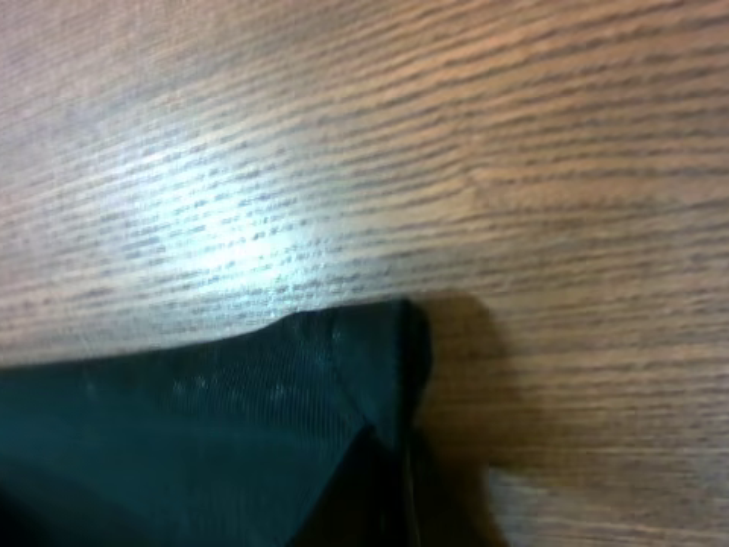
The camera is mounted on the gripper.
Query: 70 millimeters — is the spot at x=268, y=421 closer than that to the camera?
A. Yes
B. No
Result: B
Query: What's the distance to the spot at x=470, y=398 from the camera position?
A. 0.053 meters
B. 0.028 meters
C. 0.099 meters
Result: C
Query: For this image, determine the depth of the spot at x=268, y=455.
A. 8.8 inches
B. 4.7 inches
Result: B
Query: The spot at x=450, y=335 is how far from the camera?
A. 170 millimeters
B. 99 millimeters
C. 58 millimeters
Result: B
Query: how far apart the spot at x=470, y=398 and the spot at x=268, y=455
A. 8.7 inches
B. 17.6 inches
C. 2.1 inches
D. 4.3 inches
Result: C
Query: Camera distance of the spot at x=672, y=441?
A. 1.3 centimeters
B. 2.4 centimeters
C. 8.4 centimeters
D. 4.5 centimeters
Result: C
